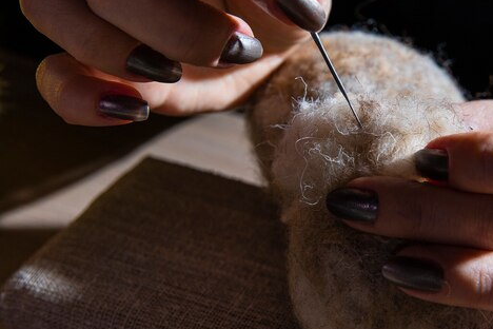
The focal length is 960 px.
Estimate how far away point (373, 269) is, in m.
0.29
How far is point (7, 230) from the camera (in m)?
0.44
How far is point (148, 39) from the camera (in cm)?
31.1
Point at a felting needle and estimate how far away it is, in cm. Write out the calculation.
Location: (334, 74)
Endpoints: (313, 32), (361, 128)
Size in the image = √((361 - 313)² + (128 - 32)²) = 107 px
Physical size ≈ 3.3 cm
Distance from the camera = focal length × physical size / size in the image = 960 × 3.3 / 107 = 29.6 cm
